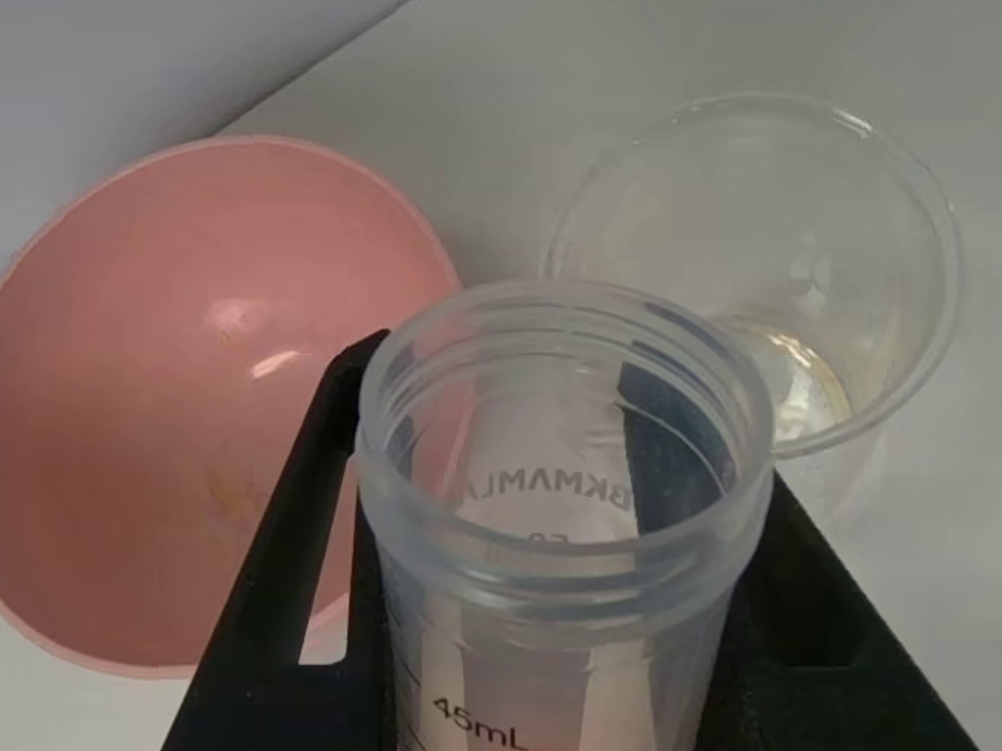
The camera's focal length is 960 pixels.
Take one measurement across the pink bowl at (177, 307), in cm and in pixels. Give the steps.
Real size ≈ 14.7 cm
Edge pixels: (1, 610), (322, 148)
Apparent size = sqrt((322 - 1)^2 + (610 - 148)^2) = 563 px
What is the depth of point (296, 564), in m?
0.090
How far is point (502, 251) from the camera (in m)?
0.326
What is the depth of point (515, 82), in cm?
34.6
